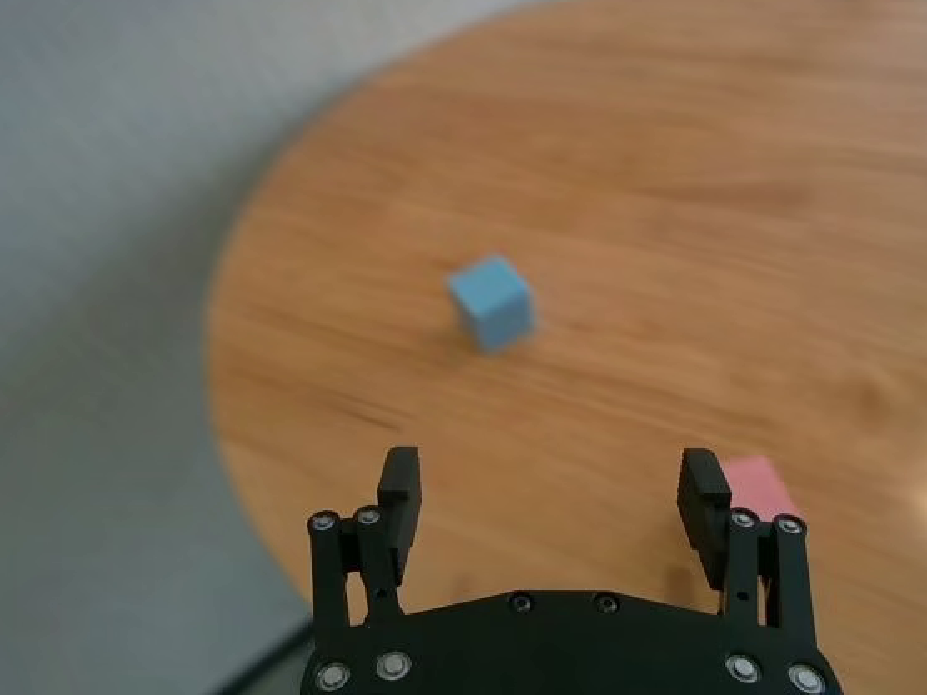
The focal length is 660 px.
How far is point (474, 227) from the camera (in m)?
0.393
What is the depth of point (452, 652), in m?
0.100
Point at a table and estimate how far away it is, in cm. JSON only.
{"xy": [784, 194], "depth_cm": 37.6}
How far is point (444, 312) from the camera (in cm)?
34.9
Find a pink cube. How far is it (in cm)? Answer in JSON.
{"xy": [752, 490], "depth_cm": 22.9}
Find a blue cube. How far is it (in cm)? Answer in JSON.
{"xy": [489, 302], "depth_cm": 30.7}
